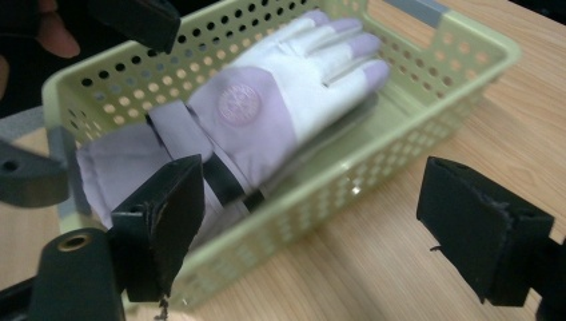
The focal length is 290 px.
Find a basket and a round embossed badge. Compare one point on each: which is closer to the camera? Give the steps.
Basket: pixel (100, 94), depth ≈ 25.7 cm
Round embossed badge: pixel (238, 103), depth ≈ 20.3 cm
Depths: 20.3 < 25.7
Closer to the camera: round embossed badge
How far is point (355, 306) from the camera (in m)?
0.19
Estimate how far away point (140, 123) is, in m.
0.21
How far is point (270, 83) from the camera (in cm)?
20.8
